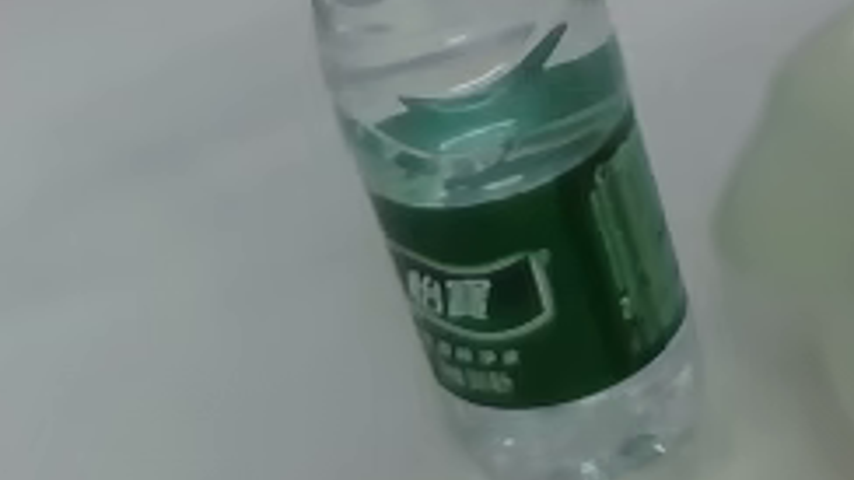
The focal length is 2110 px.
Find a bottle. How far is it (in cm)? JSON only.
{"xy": [470, 57], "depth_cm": 40.9}
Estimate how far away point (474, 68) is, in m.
0.410
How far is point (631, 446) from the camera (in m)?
0.462
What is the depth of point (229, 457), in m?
0.523
